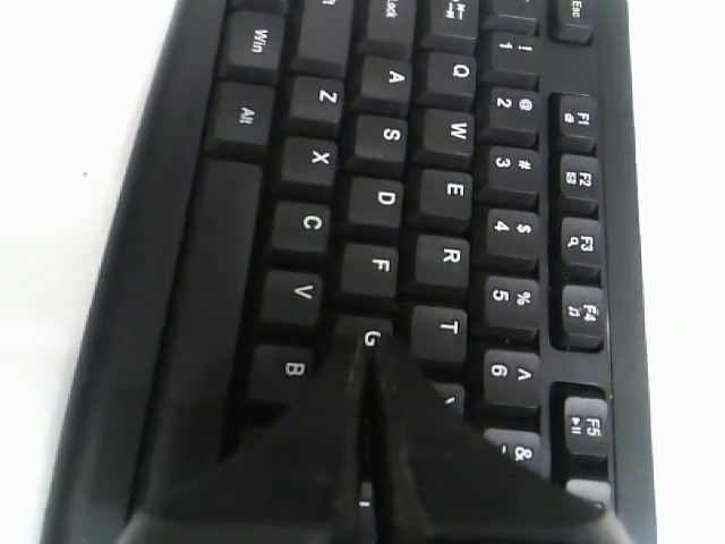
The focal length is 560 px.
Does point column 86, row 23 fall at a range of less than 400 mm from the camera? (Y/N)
Y.
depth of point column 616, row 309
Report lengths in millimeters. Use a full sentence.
Point column 616, row 309 is at a depth of 150 mm.
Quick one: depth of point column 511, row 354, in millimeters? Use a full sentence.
The distance from the camera to point column 511, row 354 is 141 mm.
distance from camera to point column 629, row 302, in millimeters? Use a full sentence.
Looking through the camera, point column 629, row 302 is about 151 mm away.
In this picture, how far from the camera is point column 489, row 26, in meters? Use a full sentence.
Point column 489, row 26 is at a depth of 0.170 m.
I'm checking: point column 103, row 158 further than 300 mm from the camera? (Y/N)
N.
